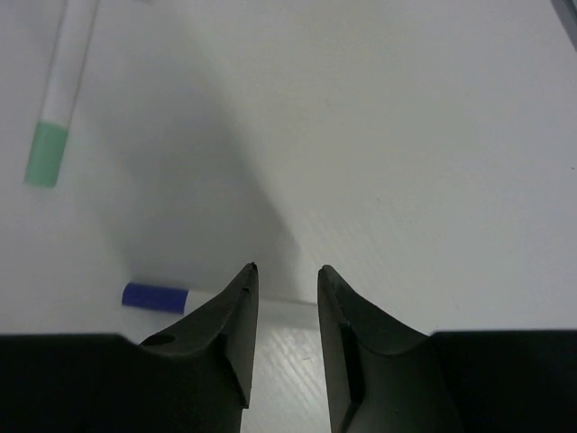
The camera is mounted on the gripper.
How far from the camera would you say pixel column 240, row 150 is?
19.1 cm
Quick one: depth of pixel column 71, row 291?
17.3 cm
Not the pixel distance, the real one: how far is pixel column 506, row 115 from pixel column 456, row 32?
6.1 cm
